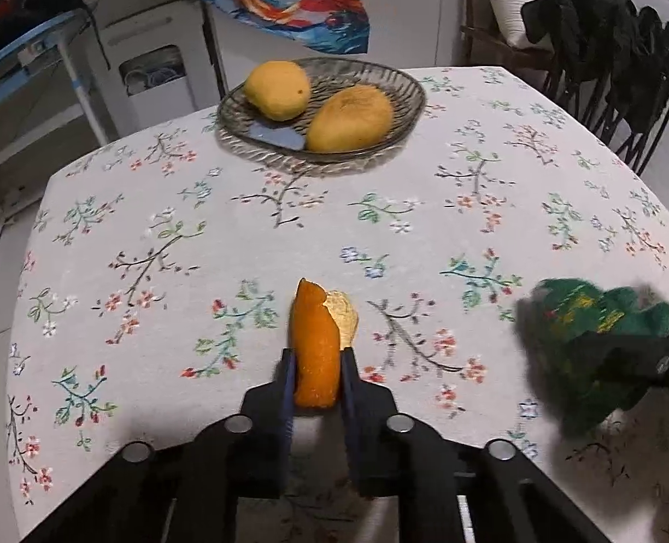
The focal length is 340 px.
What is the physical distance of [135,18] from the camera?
0.610m

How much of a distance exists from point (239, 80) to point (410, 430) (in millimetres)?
1094

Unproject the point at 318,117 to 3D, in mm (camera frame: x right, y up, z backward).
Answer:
(-9, 95, -193)

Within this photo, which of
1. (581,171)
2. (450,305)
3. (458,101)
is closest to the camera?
(450,305)

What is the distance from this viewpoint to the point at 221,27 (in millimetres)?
743

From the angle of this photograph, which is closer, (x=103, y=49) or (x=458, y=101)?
(x=458, y=101)

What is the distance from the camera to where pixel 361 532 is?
91mm

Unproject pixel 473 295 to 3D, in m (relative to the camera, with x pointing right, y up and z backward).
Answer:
(0.064, -0.011, -0.146)

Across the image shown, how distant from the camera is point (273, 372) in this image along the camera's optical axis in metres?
0.126

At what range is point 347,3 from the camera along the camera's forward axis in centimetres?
77.3

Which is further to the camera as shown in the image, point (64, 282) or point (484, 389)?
point (64, 282)

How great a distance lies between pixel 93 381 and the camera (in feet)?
0.389

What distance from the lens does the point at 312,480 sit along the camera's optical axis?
103mm

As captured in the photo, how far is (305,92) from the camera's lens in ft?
0.701

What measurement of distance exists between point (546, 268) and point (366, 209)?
10.4 centimetres

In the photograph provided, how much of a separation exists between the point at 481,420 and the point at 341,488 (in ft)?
0.194

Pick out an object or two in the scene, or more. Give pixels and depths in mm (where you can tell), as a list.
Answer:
- wrapper [571, 309]: 110 mm
- chair [610, 45]
- white appliance [151, 67]: 757 mm
- glass dish [403, 83]
- orange peel [315, 340]: 115 mm
- floral tablecloth [206, 225]: 171 mm

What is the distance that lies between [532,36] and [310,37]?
0.690 m
